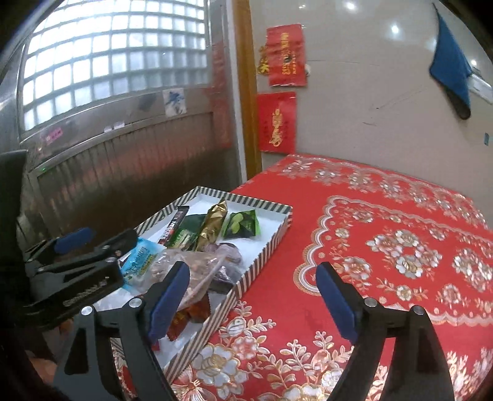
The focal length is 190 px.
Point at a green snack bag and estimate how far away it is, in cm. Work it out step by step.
Location: (242, 224)
Edge pixels: (225, 228), (258, 222)
Size in pixels = sqrt((258 - 225)^2 + (228 - 222)^2) = 34 px
Real size ≈ 5.6 cm
Distance = focal length * real size / size in pixels = 190 * 5.6 / 34 = 31.3 cm
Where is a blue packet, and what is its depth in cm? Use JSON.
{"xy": [142, 255], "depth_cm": 21.9}
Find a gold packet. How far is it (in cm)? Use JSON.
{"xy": [216, 215], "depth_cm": 32.7}
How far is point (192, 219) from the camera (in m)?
0.360
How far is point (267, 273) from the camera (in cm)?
25.5
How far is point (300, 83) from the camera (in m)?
0.591
